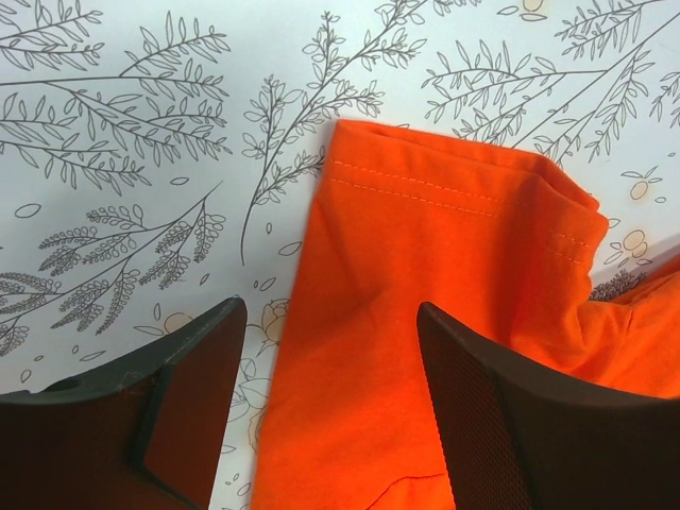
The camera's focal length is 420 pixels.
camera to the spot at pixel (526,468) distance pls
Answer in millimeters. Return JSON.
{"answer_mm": 65}
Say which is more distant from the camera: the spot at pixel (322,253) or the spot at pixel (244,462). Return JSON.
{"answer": "spot at pixel (244,462)"}
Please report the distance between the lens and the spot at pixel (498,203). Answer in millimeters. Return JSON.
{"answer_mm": 163}
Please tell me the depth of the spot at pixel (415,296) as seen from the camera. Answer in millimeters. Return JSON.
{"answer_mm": 171}
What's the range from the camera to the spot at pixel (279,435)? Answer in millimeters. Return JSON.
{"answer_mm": 184}
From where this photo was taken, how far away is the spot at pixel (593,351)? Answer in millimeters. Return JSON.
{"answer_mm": 174}
